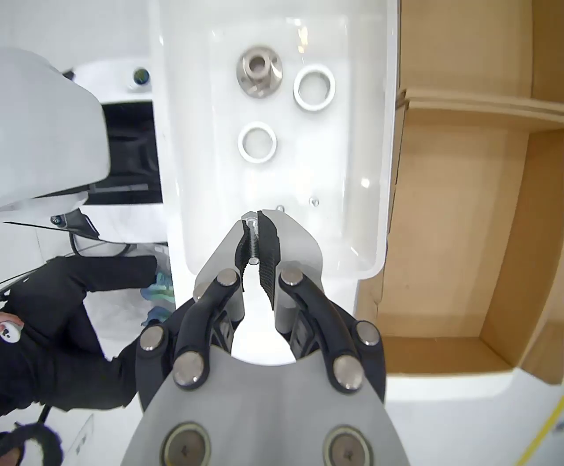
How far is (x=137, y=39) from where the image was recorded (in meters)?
0.848

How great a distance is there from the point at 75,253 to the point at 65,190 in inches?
43.86

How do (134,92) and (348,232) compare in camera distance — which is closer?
(348,232)

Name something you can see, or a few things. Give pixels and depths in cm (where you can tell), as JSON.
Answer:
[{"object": "small threaded screw", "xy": [252, 245], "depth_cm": 12.6}, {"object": "metal flange", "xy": [258, 71], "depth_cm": 23.9}, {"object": "cardboard box", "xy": [445, 230], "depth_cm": 26.8}, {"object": "clear bin", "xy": [387, 145]}]

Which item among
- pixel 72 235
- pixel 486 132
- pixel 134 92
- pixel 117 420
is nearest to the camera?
pixel 486 132

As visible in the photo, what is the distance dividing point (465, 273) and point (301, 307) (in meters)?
0.336

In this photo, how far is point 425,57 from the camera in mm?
224

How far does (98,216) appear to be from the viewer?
69.9 cm

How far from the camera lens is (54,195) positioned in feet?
0.987

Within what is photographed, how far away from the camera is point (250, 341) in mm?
350

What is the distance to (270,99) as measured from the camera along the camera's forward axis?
259 millimetres

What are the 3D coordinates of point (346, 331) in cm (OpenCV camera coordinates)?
(2.6, 3.5, 6.8)

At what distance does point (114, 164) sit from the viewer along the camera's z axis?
0.677 m

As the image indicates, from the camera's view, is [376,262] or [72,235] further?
[72,235]

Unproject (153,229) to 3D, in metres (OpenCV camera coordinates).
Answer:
(-0.365, 0.011, 0.684)

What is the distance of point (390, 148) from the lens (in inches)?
6.71

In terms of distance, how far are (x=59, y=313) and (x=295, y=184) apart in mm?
929

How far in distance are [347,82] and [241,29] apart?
14.3 centimetres
